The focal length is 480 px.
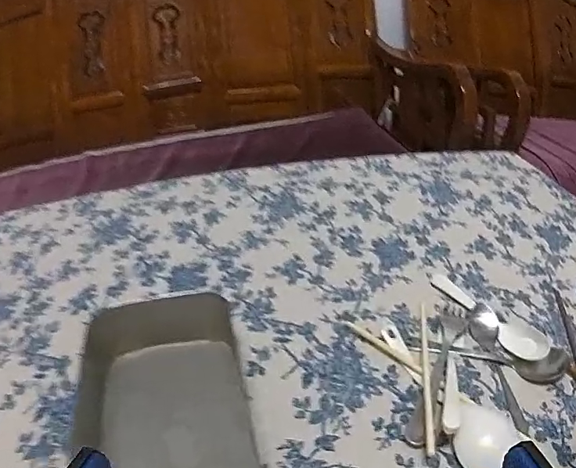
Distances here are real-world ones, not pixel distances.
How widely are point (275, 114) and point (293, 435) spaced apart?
3.732ft

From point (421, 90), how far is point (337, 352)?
0.830m

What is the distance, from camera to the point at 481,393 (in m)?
0.354

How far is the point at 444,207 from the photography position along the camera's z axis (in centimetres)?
63.4

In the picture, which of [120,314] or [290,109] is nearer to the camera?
[120,314]

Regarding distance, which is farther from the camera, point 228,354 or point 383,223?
point 383,223

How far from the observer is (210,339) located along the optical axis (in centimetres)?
41.8

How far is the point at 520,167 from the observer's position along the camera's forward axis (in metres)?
0.768

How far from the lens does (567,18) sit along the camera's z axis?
1373 mm

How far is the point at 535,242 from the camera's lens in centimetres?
55.4

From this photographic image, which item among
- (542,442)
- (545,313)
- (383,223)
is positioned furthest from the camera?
(383,223)

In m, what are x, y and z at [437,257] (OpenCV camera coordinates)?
(0.170, 0.024, 0.528)

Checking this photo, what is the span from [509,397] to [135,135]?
47.79 inches

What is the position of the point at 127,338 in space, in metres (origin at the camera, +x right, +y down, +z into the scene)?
(-0.143, 0.089, 0.403)

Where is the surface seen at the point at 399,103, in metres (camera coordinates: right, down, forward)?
(0.280, -0.340, 1.184)

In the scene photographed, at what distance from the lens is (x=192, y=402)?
359mm

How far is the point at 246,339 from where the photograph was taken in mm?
425

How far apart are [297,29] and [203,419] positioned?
1216 mm

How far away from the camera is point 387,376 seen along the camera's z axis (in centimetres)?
37.8

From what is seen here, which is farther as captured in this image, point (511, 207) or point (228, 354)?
point (511, 207)

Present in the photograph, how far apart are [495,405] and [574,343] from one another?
0.125m

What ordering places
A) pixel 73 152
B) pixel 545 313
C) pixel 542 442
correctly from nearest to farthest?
pixel 542 442 → pixel 545 313 → pixel 73 152

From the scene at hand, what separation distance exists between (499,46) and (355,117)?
1.891 feet
